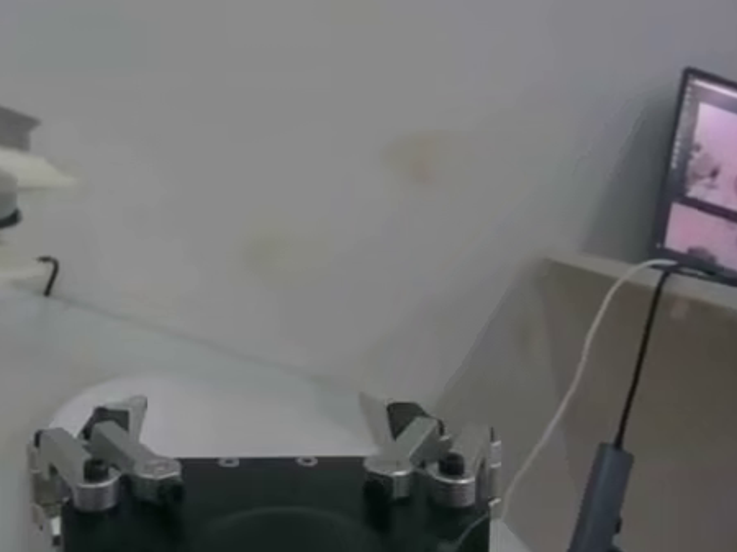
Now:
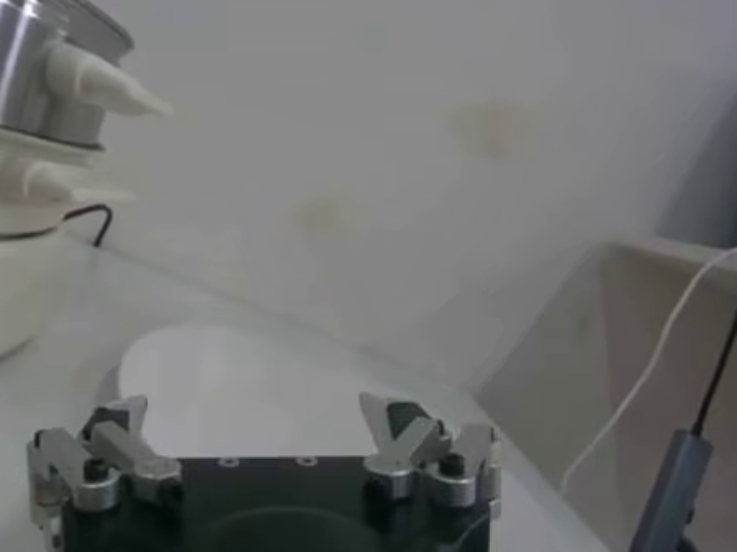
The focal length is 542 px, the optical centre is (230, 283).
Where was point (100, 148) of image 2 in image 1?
[16, 220]
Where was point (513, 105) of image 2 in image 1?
[438, 136]
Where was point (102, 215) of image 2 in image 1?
[49, 266]
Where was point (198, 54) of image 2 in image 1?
[134, 106]
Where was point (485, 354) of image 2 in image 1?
[434, 374]
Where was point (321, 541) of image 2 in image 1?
on the gripper
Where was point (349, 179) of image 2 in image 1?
[289, 215]
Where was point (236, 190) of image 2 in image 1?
[181, 233]
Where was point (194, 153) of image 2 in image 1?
[137, 200]
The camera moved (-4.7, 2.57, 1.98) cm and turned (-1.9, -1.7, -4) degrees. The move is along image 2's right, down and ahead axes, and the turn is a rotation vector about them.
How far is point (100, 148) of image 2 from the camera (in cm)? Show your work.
In image 1: (16, 220)
Lens distortion: small
Corrected for the turn = (16, 220) rotated by (1.9, 1.7, 4) degrees = (39, 188)
Shift in x = 39 - 100 = -61 px
Pixels from centre = 39 - 230 = -191 px
Depth = (focal length × move right - pixels from centre × move ahead) / shift = (542 × (-4.7) - (-191) × 1.98) / (-61) = (-2547.4 - (-378.18)) / (-61) = -2169.22 / (-61) = 35.6 cm
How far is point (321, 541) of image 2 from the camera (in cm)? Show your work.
In image 1: it moves with the camera, so can't triangulate
Depth by eye ≈ 12.9 cm
